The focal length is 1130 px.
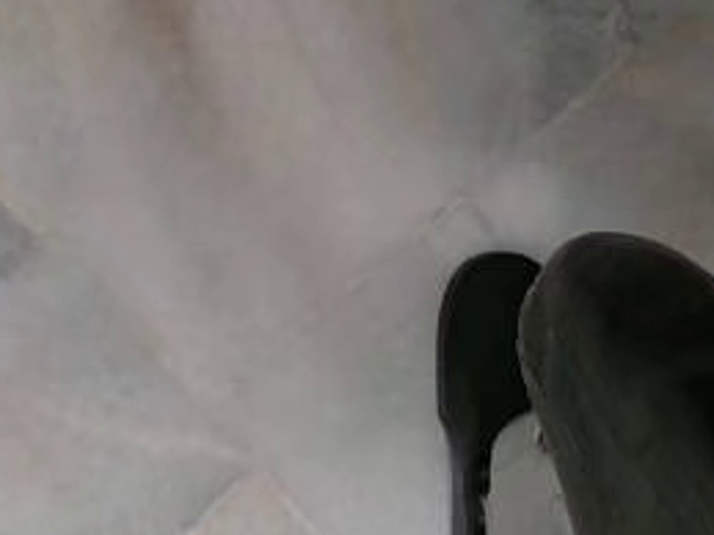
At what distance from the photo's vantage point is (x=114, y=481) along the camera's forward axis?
25.91 inches

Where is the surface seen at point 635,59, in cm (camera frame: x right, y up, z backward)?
(14.9, 11.3, -65.0)

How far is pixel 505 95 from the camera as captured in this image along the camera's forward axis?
64.9 centimetres

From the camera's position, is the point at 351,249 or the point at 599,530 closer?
the point at 599,530

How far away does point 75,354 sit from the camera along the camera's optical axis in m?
0.652

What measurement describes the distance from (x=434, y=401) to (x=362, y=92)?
6.99 inches

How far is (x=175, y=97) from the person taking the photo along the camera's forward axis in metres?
0.643

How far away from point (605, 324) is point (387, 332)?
0.563 metres

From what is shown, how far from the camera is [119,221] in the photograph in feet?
2.122

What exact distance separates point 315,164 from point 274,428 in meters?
0.152

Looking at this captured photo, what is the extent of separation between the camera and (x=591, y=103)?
651mm

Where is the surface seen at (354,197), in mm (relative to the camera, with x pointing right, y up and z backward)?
(-2, 39, -650)

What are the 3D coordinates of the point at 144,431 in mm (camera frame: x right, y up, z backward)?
(-123, -96, -656)

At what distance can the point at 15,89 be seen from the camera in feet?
2.097

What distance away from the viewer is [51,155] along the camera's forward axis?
0.643 metres

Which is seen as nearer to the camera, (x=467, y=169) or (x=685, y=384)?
(x=685, y=384)

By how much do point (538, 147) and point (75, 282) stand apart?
0.270 m

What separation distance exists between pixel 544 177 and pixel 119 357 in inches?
10.17

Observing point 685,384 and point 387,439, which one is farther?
point 387,439

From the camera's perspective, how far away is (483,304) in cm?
64.3

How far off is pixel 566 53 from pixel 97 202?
272 mm
